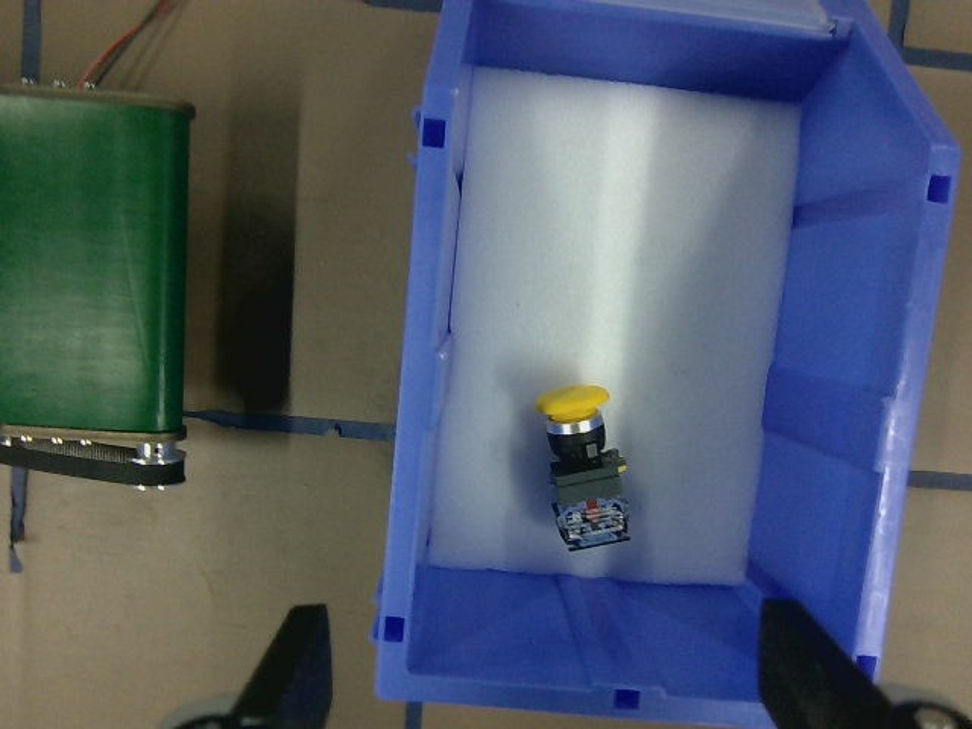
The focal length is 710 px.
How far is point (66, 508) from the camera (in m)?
0.411
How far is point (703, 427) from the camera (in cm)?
38.1
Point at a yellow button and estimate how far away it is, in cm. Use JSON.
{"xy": [574, 403], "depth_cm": 34.2}
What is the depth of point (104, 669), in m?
0.421
